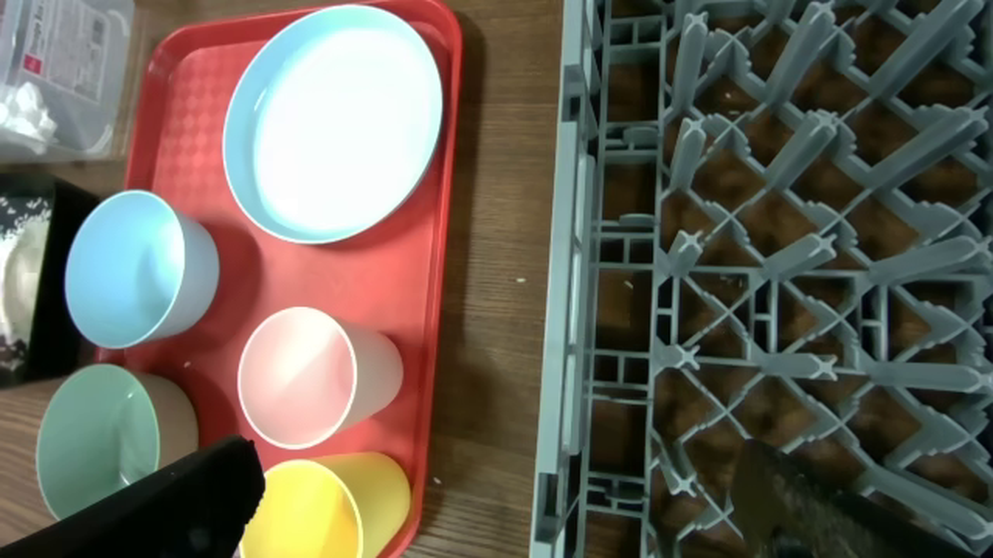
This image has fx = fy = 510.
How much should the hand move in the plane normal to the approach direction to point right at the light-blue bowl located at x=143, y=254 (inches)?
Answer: You'd move 11.6 in left and 3.4 in down.
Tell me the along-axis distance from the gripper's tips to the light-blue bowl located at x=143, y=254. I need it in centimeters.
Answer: 31.6 cm ahead.
